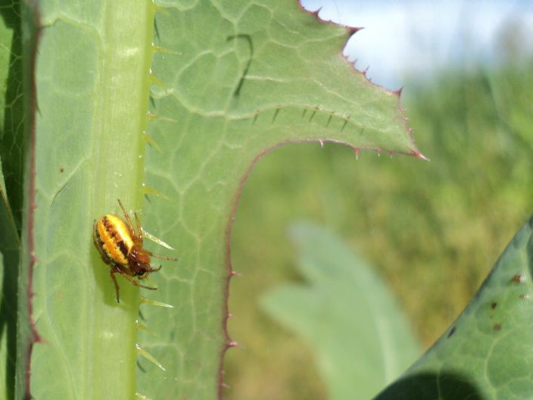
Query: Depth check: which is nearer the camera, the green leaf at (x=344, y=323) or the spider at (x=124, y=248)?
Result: The spider.
